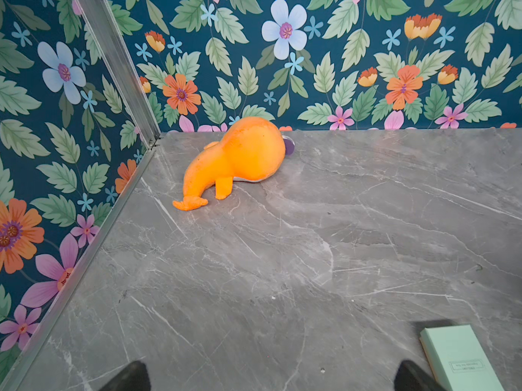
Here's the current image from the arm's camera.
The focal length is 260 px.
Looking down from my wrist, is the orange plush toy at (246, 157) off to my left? yes
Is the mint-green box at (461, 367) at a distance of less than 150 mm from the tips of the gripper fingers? no
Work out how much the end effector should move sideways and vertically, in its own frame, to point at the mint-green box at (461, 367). right: 19.1 cm / down: 15.1 cm
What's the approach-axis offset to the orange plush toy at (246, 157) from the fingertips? 38.3 cm
